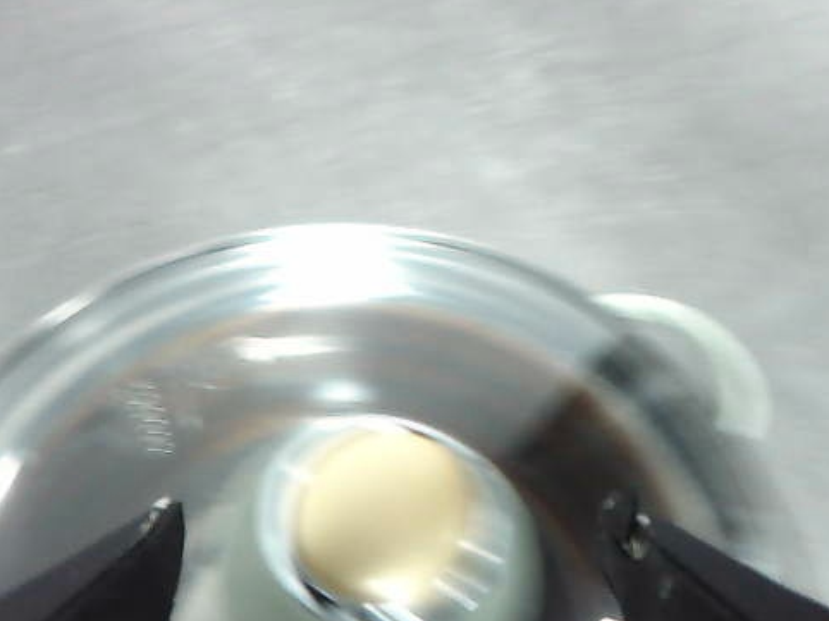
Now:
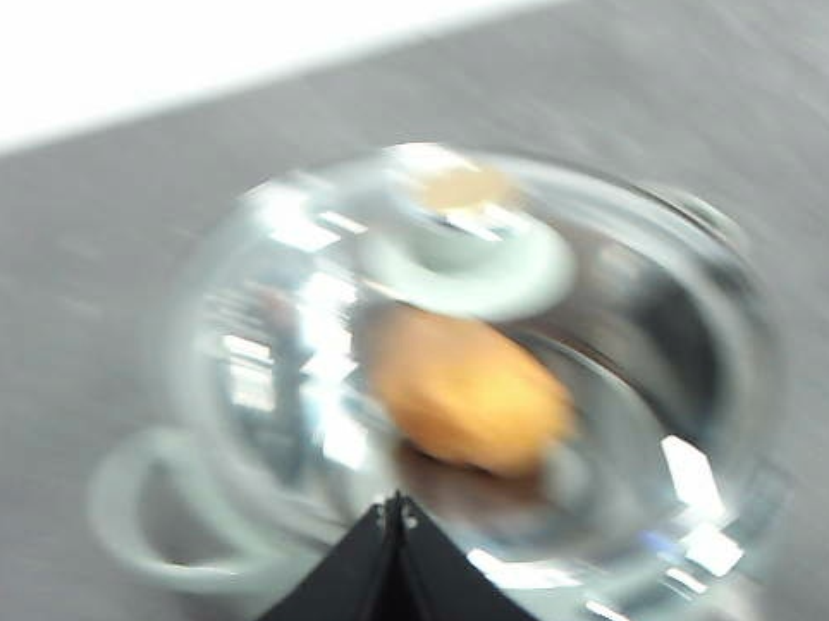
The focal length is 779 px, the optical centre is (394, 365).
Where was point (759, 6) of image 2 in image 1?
out of view
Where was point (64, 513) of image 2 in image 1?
out of view
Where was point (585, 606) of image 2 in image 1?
out of view
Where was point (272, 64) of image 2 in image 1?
out of view
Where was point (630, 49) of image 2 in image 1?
out of view
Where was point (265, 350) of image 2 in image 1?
hidden
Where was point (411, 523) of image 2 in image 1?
on the gripper
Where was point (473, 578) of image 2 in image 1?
on the gripper
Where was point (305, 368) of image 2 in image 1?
hidden
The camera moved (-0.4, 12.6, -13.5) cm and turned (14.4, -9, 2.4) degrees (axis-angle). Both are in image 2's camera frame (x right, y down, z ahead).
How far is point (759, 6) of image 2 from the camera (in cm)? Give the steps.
Match in image 1: out of view, so can't triangulate
Depth by eye: about 84.5 cm
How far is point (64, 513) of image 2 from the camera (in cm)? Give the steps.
Match in image 1: out of view, so can't triangulate
Depth by eye: about 43.0 cm
